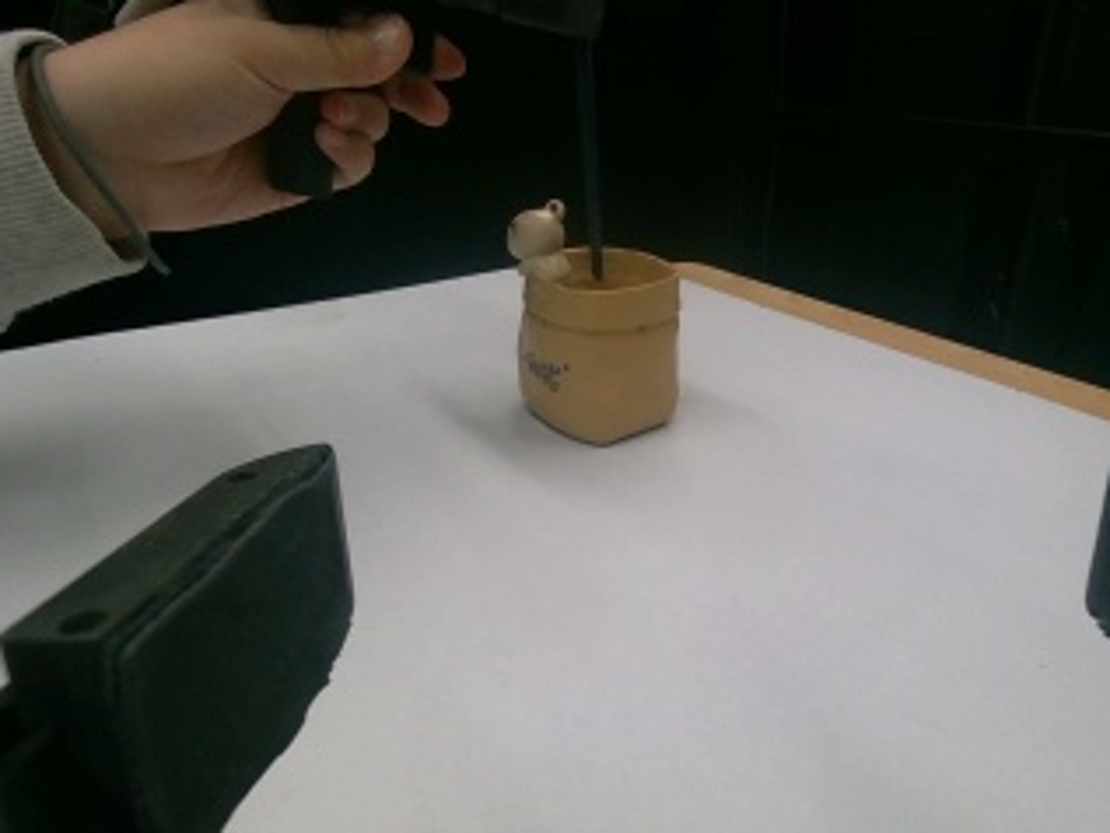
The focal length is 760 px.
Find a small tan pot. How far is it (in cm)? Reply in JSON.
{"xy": [600, 327], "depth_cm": 34.0}
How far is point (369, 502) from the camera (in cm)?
31.5
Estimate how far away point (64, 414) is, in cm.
38.0
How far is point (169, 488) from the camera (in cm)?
32.0
